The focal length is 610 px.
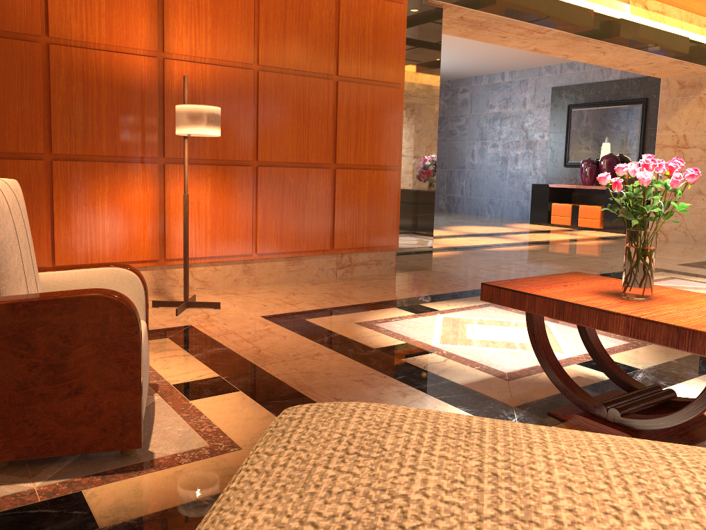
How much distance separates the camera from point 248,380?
3.02 meters

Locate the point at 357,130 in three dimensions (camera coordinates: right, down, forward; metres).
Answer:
(0.04, -1.27, 5.75)

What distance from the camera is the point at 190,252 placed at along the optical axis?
498cm

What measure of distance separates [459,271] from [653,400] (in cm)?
392

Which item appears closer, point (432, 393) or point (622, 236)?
point (432, 393)

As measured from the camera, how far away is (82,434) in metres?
2.11

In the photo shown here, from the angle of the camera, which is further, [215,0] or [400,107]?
[400,107]

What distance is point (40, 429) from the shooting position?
6.78 feet

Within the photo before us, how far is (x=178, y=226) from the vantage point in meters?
4.90

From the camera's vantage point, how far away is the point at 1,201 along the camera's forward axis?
215cm

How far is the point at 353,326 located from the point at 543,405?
1578mm

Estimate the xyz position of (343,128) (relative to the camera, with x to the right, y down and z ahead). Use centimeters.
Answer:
(-9, -127, 566)

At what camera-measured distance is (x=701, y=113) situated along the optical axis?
32.3 feet

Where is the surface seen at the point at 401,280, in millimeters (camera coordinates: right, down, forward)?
(459, 151, 5867)

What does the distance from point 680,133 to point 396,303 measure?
25.4 feet

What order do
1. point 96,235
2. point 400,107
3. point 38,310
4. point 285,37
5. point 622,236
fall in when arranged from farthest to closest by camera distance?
point 622,236
point 400,107
point 285,37
point 96,235
point 38,310

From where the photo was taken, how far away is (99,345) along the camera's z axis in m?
2.08

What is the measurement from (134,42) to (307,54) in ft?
4.91

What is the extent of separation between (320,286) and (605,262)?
3987mm

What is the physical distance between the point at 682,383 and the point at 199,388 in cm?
241

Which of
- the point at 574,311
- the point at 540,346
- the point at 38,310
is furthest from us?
the point at 540,346

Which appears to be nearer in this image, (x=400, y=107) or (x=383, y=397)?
(x=383, y=397)

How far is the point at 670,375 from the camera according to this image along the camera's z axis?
3282mm
